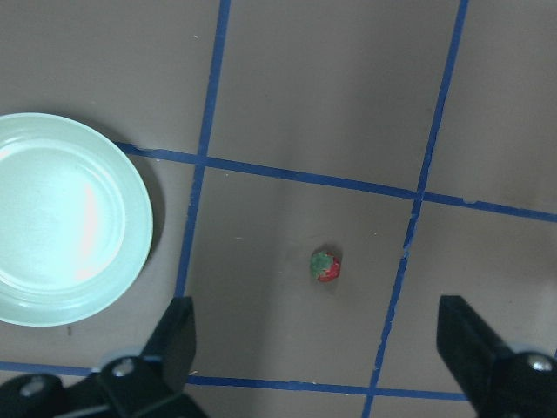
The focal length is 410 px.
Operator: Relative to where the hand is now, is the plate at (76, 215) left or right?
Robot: left
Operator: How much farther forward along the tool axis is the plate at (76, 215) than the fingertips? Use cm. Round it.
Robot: 19
